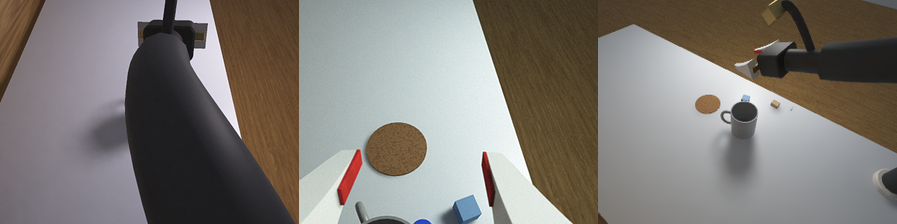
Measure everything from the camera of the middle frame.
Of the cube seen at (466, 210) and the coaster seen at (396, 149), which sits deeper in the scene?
The coaster, by depth.

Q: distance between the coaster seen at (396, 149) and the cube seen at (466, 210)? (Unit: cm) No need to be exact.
They're about 15 centimeters apart.

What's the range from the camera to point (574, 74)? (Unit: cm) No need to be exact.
Somewhere near 170 centimeters.

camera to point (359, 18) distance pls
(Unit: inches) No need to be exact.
Depth: 25 inches.

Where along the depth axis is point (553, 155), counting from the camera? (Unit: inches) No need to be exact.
About 52 inches.

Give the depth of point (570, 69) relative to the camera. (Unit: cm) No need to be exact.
It's about 173 centimeters away.

